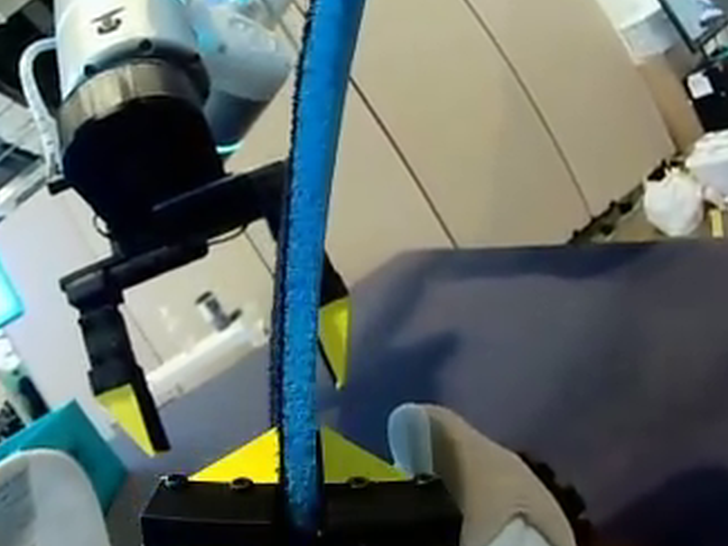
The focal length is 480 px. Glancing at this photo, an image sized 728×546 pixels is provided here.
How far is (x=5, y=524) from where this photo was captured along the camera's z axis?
9.5cm

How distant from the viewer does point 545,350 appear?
0.349 m

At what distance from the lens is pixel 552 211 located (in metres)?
2.378

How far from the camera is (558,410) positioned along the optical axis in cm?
27.4

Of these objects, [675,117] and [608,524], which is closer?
[608,524]

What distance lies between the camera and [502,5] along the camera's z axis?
7.140 ft

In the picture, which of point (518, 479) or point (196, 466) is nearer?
point (518, 479)

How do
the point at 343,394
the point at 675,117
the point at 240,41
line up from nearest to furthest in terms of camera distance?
the point at 240,41
the point at 343,394
the point at 675,117

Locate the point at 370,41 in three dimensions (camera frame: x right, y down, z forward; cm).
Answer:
(5.6, -110.6, 208.4)

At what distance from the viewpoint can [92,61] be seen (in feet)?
0.691

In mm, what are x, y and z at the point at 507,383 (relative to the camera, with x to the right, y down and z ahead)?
(109, 83, 341)

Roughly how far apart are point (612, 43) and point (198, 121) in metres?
2.938

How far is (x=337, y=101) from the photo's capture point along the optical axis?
0.067m

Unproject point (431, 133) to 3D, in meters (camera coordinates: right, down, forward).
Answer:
(0.333, -0.666, 2.197)

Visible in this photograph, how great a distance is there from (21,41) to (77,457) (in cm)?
606.1

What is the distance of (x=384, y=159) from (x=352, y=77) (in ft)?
1.386

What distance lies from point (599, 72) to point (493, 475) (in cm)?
283.6

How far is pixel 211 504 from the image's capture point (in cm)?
7.5

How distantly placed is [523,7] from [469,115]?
2.458 ft

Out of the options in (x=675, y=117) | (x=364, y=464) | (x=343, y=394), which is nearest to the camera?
(x=364, y=464)

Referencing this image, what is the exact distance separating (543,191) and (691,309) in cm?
225.4

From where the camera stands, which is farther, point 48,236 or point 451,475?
point 48,236

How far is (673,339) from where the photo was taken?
10.06 inches
